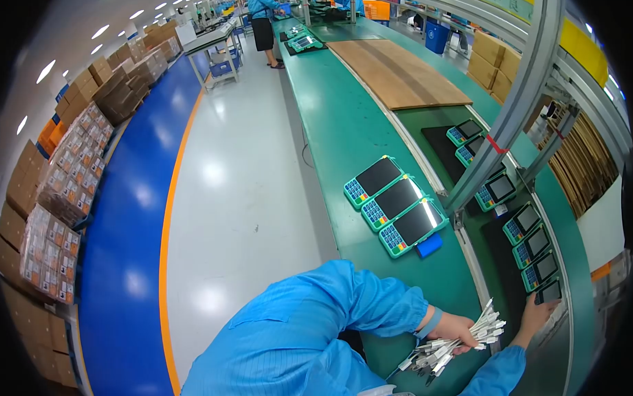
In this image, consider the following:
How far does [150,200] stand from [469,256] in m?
2.41

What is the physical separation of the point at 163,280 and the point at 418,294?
1.59 metres

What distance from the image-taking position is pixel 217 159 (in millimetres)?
1690

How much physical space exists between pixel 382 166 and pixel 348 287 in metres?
0.57

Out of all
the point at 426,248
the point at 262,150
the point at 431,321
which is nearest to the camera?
the point at 431,321

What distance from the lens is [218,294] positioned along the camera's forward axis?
106.4 cm

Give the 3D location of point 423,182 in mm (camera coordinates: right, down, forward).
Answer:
(293, -43, 527)

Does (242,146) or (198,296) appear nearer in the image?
(198,296)

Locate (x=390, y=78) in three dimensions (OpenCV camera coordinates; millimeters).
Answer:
(341, -549, 818)

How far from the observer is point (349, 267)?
0.37 metres

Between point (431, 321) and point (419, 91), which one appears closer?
point (431, 321)

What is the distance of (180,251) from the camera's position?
4.078ft

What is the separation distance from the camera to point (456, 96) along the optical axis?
0.71m

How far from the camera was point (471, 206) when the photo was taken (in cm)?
46.9

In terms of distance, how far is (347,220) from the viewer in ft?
1.66

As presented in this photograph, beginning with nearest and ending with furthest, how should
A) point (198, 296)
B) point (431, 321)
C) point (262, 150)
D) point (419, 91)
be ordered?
1. point (431, 321)
2. point (419, 91)
3. point (198, 296)
4. point (262, 150)

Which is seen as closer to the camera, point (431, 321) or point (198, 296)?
point (431, 321)

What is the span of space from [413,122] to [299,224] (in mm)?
915

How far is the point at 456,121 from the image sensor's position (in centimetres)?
66.1

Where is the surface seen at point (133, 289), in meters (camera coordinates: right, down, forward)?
(-1.549, 0.765, 1.148)

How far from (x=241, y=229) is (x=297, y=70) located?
103.0 centimetres

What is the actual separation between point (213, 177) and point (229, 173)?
15.0cm

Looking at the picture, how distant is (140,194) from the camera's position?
1.67 metres
